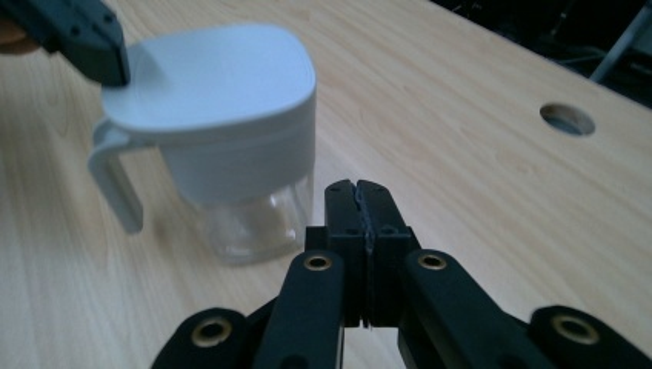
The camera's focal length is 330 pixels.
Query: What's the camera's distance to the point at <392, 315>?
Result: 7.9 centimeters
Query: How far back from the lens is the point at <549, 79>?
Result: 35.2 centimeters
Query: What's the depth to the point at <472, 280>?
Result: 6.4 centimeters
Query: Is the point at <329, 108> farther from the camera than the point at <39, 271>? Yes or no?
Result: yes
